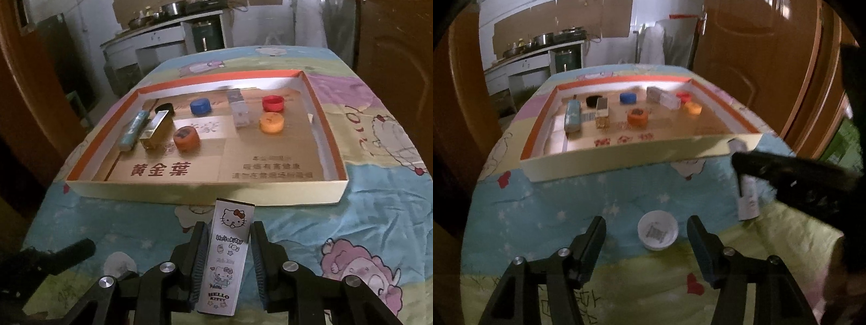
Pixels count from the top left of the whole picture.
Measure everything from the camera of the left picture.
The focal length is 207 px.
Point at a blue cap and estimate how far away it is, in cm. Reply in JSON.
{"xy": [200, 104], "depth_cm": 28.1}
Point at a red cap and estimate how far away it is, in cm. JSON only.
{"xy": [273, 103], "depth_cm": 25.4}
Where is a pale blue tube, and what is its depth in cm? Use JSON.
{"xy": [133, 132], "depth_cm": 26.5}
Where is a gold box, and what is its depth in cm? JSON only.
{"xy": [156, 129], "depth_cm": 24.6}
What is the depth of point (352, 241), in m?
0.14
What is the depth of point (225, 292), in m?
0.11
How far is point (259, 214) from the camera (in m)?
0.17
